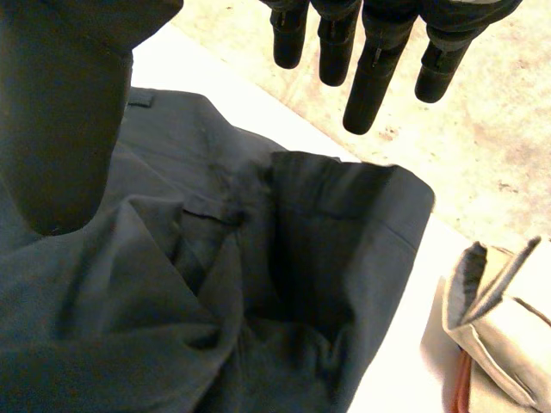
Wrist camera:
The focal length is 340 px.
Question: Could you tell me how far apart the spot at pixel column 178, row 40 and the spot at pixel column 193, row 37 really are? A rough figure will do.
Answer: Close to 0.06 meters.

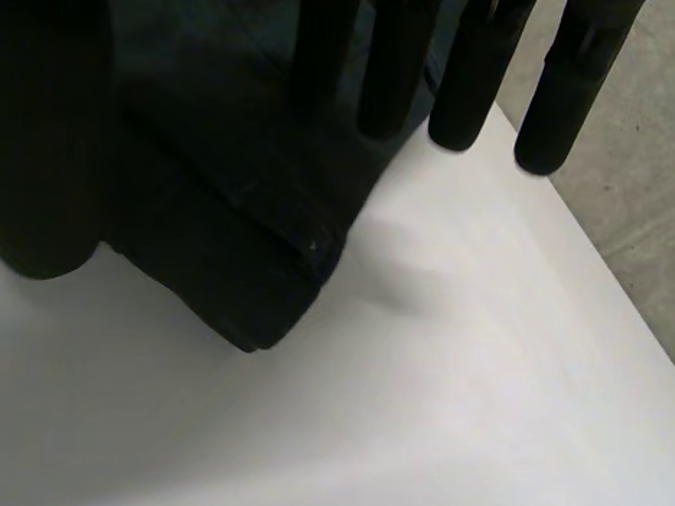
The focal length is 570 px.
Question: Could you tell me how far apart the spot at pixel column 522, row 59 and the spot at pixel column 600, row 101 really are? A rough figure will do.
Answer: Close to 0.10 meters.

